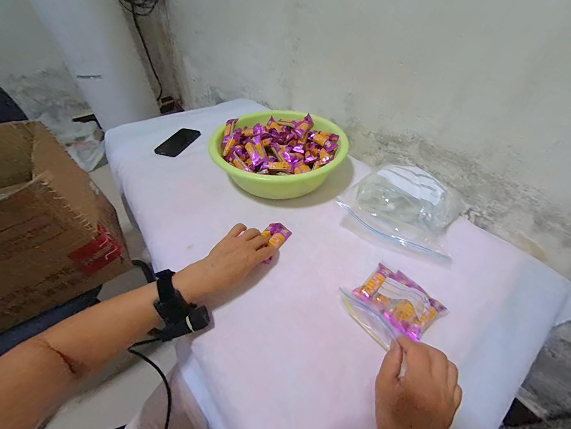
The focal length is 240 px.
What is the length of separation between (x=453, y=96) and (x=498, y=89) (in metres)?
0.077

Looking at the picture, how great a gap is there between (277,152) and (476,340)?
1.740 feet

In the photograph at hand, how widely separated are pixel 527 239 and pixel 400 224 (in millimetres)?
245

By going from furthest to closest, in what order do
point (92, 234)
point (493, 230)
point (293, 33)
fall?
1. point (293, 33)
2. point (493, 230)
3. point (92, 234)

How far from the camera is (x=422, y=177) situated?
51.6 cm

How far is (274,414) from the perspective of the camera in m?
0.331

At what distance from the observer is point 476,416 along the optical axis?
321 millimetres

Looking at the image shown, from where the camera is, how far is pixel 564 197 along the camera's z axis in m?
0.423

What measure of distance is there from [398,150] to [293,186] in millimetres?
316

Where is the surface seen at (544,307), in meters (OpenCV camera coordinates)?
(0.462, 0.166, 0.435)

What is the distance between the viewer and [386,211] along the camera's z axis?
1.791 feet

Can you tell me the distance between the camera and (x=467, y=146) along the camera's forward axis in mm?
519

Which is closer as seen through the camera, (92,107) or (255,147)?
(255,147)

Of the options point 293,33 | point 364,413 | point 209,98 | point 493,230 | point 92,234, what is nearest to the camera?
point 364,413

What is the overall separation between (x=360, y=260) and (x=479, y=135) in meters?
0.350

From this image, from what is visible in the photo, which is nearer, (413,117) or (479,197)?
(479,197)

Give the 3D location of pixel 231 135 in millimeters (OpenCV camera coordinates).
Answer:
(-138, -201, 622)

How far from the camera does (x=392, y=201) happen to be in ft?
1.769

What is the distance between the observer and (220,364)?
386mm

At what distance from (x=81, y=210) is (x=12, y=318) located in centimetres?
25.2

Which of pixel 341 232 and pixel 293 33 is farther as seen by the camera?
pixel 293 33

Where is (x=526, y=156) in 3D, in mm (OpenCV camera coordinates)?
(441, -106, 446)

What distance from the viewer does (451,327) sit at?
15.49 inches
